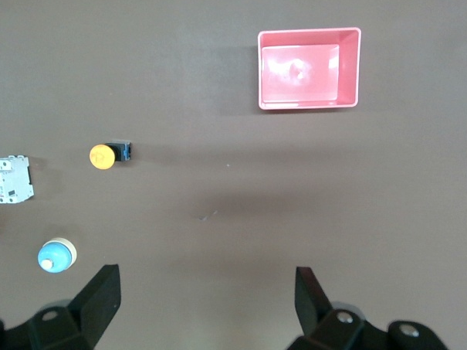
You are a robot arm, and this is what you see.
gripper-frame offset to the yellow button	Left 183 mm; up 40 mm; forward 302 mm.
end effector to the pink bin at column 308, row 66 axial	351 mm.
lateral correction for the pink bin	Right.
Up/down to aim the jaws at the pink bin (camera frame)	Up.
